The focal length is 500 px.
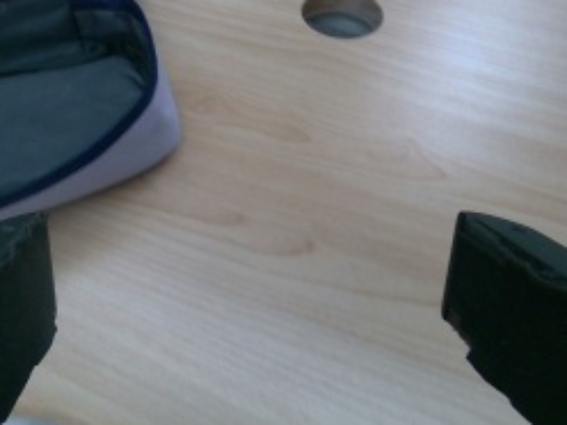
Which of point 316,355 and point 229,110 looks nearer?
point 316,355

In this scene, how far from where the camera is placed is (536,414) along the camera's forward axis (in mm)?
80

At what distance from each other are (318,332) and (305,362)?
0.014 meters

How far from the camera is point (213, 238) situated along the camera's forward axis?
22.2 cm

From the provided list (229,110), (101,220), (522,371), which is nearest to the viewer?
(522,371)

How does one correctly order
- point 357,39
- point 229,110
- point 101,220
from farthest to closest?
point 357,39 → point 229,110 → point 101,220

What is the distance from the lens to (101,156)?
0.671 ft

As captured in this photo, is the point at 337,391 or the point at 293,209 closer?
the point at 337,391

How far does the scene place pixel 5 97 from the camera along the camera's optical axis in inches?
9.67

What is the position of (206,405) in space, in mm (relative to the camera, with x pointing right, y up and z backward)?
(-29, -72, -184)

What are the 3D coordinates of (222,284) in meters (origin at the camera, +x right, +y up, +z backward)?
(-0.026, -0.031, -0.211)

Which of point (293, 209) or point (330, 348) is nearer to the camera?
point (330, 348)

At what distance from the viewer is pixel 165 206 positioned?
228 mm

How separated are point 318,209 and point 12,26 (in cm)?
18.7

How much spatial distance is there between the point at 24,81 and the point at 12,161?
0.056 meters

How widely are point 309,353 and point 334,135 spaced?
0.114 m

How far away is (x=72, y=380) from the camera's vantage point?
7.17 inches

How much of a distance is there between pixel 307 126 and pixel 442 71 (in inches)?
3.48

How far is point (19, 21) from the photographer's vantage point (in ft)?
0.807

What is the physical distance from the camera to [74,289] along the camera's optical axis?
202 millimetres

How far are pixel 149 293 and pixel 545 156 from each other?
0.203m

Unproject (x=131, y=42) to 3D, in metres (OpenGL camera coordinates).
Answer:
(-0.082, 0.093, -0.260)

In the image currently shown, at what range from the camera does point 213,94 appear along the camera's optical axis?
27.0 centimetres
